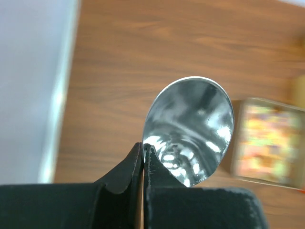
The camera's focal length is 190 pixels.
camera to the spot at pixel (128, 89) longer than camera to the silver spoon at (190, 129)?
Yes
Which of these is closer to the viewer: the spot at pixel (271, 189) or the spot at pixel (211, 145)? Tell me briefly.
The spot at pixel (211, 145), by the look of it.
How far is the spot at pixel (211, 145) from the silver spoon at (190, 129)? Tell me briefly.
0.9 inches or so.
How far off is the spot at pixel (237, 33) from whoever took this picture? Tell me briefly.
It's 18.1 inches away.
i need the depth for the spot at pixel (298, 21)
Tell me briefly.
Close to 19.2 inches.
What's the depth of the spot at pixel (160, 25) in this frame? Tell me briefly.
The spot at pixel (160, 25) sits about 16.9 inches away.
